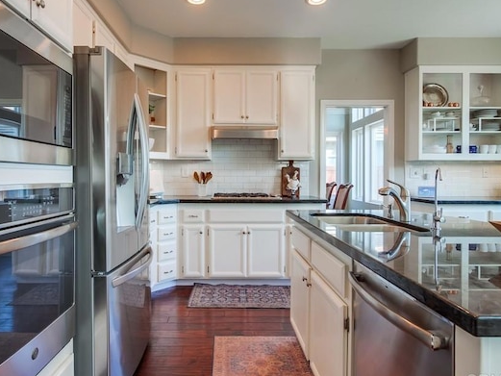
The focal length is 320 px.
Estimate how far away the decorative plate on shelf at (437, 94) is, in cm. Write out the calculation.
Edges: (422, 94), (448, 94)
True span ≈ 30.4 cm
Apparent span = 448 − 422 = 26 px
Depth = focal length × true span ÷ apparent span = 320 × 30.4 ÷ 26 = 374.2 cm
